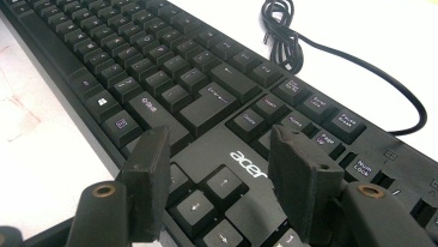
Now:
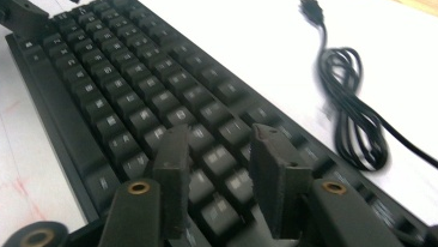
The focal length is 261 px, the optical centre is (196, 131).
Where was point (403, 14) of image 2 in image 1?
out of view
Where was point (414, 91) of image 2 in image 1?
[335, 28]
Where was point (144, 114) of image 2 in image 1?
[118, 40]
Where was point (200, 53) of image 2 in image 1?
[163, 1]
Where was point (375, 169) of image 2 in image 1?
[294, 69]
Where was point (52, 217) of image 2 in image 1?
[45, 117]
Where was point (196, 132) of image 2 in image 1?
[160, 48]
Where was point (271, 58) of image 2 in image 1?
[224, 9]
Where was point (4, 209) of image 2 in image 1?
[4, 115]
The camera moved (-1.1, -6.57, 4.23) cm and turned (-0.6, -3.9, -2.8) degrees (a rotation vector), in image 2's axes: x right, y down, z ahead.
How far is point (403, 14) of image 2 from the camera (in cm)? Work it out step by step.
Match in image 1: out of view, so can't triangulate
Depth ~ 26.9 cm
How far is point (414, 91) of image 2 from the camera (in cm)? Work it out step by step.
Match in image 1: (335, 28)
Lens distortion: small
Without the rotation = (335, 28) rotated by (0.6, 3.9, 2.8) degrees = (365, 28)
Shift in y = 28 - 91 = -63 px
Pixels from centre = 28 - 131 = -103 px
Depth = (focal length * move down - pixels from centre * move ahead) / shift = (261 * (-6.57) - (-103) * 4.23) / (-63) = (-1714.77 - (-435.69)) / (-63) = -1279.08 / (-63) = 20.3 cm
